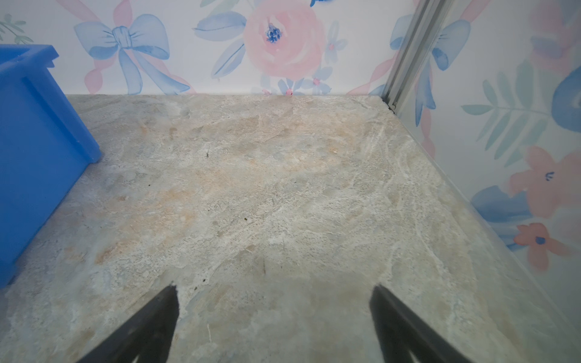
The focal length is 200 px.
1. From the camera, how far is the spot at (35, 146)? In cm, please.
19.2cm.
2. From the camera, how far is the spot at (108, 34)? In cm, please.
33.8cm.
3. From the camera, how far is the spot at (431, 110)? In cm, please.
36.0cm.
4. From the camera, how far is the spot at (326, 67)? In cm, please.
40.1cm.
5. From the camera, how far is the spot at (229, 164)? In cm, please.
26.6cm.
